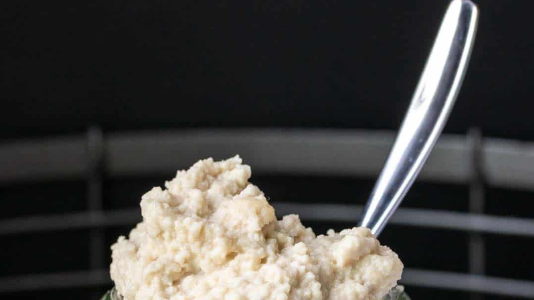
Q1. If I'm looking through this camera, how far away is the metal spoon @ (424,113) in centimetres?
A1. 41.0

